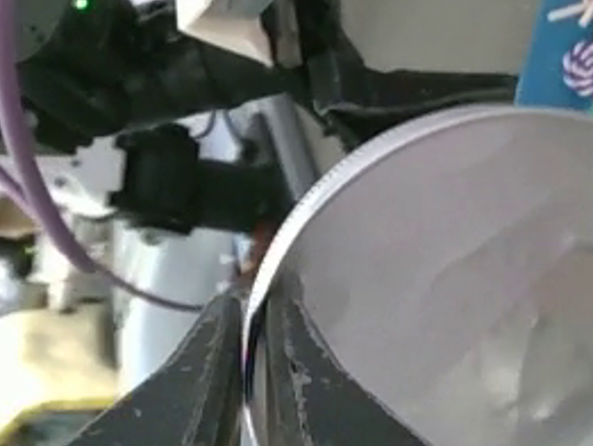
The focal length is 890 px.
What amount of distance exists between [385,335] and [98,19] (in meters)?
0.238

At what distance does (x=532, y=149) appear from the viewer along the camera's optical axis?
149mm

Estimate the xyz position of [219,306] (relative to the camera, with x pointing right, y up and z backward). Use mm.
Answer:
(-11, -12, -131)

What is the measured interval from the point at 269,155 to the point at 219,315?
0.648m

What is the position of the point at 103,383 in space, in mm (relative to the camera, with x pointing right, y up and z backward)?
(-446, -368, -2056)

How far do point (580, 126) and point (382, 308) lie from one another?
0.147ft

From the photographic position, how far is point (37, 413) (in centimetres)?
204.9

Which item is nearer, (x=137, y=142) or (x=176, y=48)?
(x=176, y=48)

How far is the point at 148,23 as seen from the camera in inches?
15.01

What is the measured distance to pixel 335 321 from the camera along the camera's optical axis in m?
0.151

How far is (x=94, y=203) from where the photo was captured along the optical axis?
2.297 feet

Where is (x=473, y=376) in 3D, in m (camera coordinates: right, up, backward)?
(0.032, -0.027, -0.162)

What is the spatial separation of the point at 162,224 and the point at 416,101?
14.81 inches

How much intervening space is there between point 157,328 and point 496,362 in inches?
37.83

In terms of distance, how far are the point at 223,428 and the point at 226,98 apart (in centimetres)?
31.2

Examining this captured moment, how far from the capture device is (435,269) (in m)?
0.154

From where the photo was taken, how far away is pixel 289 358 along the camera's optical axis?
109 millimetres

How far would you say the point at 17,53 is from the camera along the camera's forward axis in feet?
1.093

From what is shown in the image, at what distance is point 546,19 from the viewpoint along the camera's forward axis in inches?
14.82
